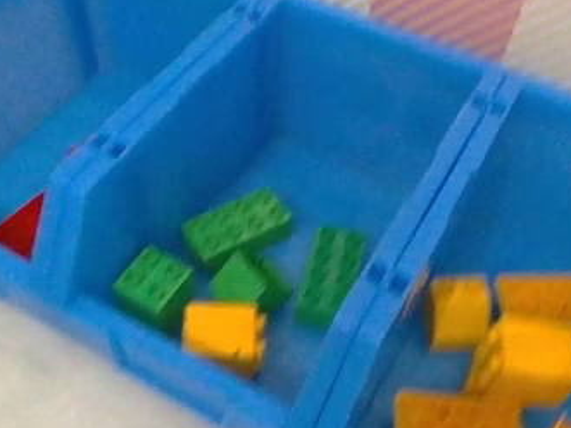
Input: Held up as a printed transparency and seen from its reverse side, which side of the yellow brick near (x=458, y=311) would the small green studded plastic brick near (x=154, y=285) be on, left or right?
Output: Right
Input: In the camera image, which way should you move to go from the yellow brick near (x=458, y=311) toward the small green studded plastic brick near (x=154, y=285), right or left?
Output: Left
